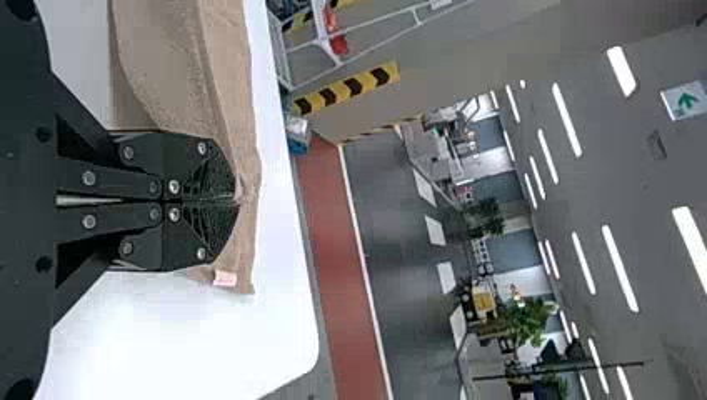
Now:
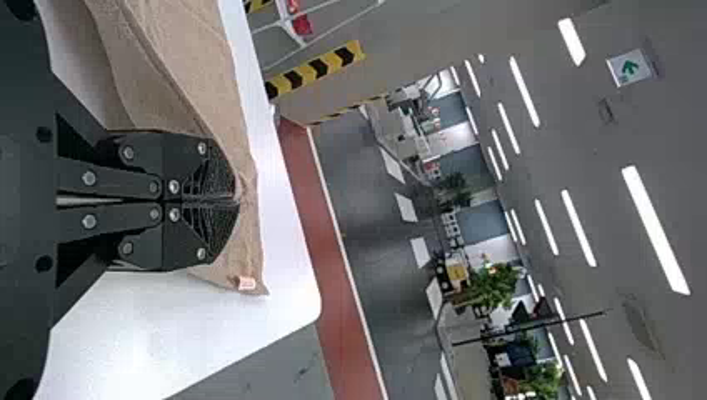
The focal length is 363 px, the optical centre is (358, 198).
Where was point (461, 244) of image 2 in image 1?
[489, 272]
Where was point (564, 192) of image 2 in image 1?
[605, 227]
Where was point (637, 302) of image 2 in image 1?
[687, 357]
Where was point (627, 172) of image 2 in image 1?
[679, 213]
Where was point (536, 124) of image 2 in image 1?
[577, 153]
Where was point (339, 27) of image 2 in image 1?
[376, 47]
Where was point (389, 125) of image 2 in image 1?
[422, 146]
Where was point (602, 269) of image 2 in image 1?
[645, 314]
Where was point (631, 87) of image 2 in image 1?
[687, 121]
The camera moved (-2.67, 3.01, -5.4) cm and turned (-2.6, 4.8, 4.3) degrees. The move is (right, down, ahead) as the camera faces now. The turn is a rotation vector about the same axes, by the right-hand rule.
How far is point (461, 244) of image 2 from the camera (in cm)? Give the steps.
Match in image 1: (489, 272)
Lens distortion: small
Corrected for the turn = (489, 272) rotated by (2.6, -4.8, -4.3) degrees = (459, 245)
Shift in x = 459 - 461 = -2 px, too small to triangulate
Estimated depth ~ 1212.2 cm
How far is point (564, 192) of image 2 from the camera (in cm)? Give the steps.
Match in image 1: (605, 227)
Lens distortion: small
Corrected for the turn = (605, 227) rotated by (2.6, -4.8, -4.3) degrees = (563, 193)
Shift in x = 563 - 564 = -1 px, too small to triangulate
Estimated depth ~ 582.0 cm
